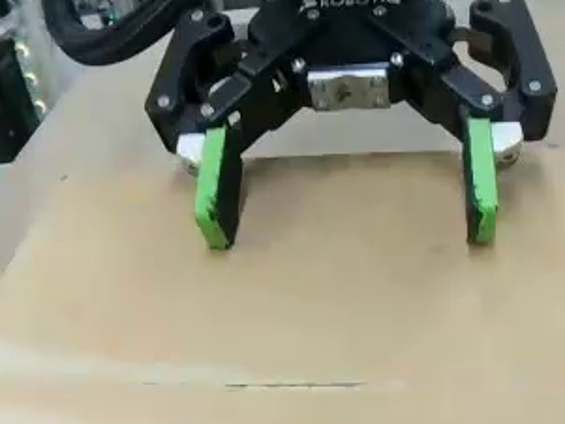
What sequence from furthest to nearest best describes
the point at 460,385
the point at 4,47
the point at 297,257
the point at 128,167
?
the point at 4,47
the point at 128,167
the point at 297,257
the point at 460,385

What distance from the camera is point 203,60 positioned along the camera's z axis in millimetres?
286

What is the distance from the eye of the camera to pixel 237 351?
0.681 ft

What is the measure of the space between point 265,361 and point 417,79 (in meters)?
0.126

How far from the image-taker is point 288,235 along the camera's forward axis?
0.821 feet

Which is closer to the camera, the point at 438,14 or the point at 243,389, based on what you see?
the point at 243,389

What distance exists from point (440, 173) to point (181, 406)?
5.61 inches

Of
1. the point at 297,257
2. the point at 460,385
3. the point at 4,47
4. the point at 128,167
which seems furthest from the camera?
the point at 4,47

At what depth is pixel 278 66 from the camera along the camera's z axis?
261mm

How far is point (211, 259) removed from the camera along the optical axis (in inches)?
9.65

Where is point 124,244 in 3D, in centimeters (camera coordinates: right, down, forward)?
(-6.1, 1.2, 26.0)

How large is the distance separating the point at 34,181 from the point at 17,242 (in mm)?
79

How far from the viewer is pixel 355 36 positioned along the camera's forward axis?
0.862 ft

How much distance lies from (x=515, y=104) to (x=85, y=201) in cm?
18.0

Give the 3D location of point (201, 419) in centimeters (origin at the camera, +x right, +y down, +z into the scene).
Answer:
(-2.4, 5.9, 18.8)

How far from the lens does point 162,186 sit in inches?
11.34

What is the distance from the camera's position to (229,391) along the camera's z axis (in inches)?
7.68

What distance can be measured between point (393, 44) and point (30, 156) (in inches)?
15.21

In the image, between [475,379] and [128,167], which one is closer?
[475,379]

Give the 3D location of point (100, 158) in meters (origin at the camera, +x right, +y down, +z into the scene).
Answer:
(-0.144, -0.045, 0.528)

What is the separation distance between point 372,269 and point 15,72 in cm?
194.5

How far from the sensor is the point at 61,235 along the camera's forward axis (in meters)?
0.271

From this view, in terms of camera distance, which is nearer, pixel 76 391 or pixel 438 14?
pixel 76 391
